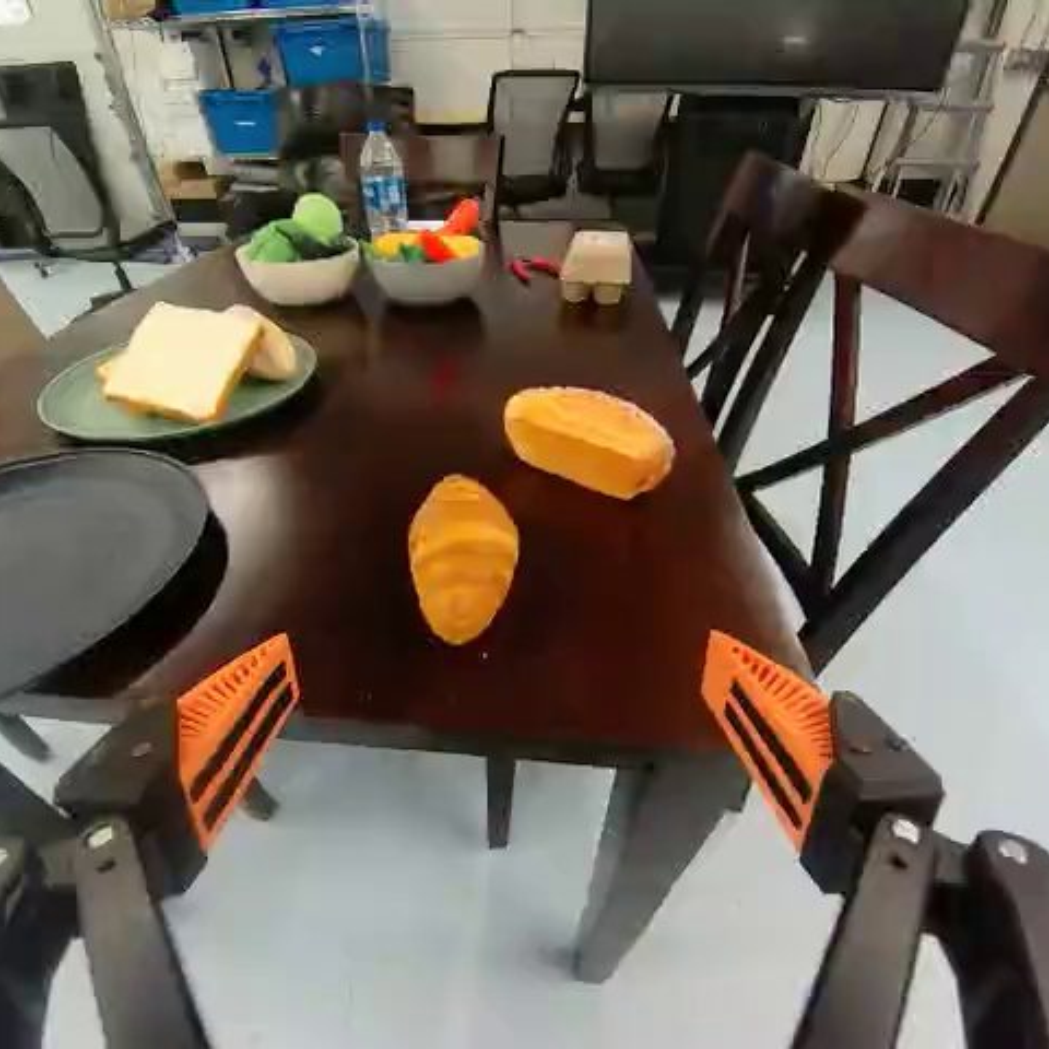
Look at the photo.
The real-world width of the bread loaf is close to three inches.
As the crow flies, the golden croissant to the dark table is six inches.
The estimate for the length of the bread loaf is five inches.
